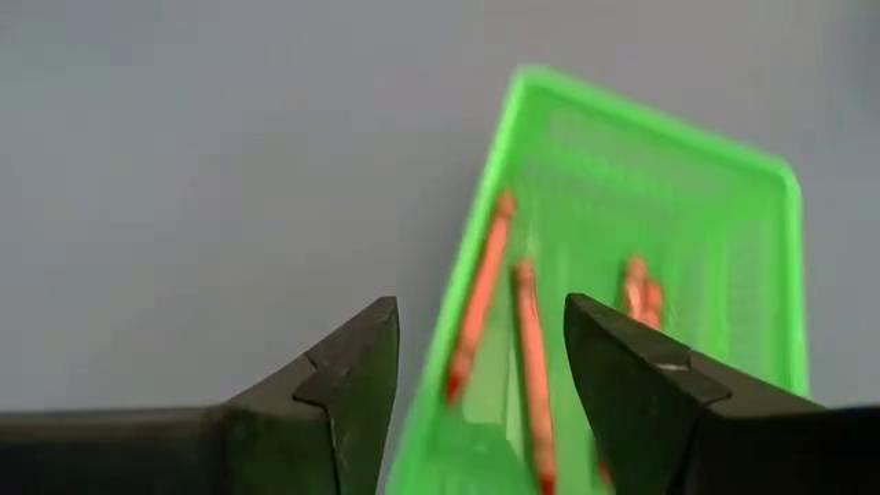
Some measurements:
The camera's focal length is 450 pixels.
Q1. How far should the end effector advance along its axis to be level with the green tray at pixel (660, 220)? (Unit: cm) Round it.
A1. Approx. 9 cm.

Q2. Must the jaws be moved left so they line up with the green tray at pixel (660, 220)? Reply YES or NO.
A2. NO

